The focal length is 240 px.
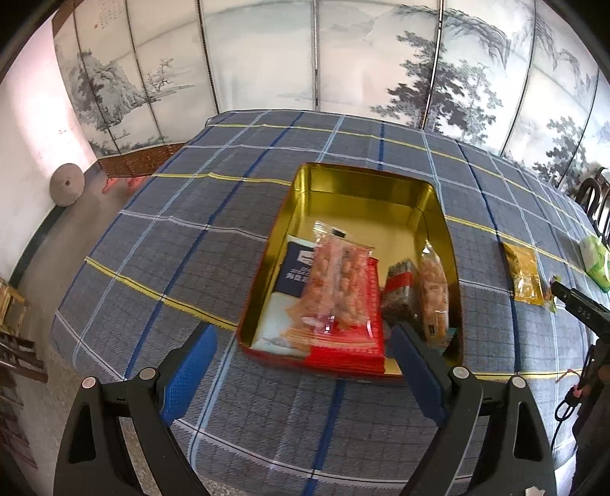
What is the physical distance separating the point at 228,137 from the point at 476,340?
0.569m

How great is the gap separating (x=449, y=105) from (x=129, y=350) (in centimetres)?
123.1

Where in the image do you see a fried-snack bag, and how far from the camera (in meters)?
(432, 289), 0.171 meters

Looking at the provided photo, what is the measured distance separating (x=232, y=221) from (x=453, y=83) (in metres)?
1.034

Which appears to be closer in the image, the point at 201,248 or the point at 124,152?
the point at 201,248

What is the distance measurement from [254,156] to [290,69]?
2.473ft

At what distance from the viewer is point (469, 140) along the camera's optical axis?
809 mm

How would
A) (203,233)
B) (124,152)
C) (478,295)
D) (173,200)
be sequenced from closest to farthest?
(478,295), (203,233), (173,200), (124,152)

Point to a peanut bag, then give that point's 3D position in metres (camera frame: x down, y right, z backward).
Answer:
(337, 289), at (0.021, 0.023, -0.160)

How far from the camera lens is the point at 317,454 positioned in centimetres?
14.2

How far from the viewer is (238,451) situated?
142mm

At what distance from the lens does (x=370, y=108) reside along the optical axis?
85.7 centimetres

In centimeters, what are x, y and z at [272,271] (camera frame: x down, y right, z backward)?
(1.1, -2.9, -21.5)

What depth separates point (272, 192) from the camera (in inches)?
12.89

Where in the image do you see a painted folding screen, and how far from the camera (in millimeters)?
(305, 57), 726 millimeters

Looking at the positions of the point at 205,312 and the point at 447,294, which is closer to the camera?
the point at 447,294

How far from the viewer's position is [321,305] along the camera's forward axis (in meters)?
0.152

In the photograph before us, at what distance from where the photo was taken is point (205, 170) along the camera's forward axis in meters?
0.379

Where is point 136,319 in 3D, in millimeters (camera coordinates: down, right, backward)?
(69, -194, -215)

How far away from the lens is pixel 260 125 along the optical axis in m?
0.488
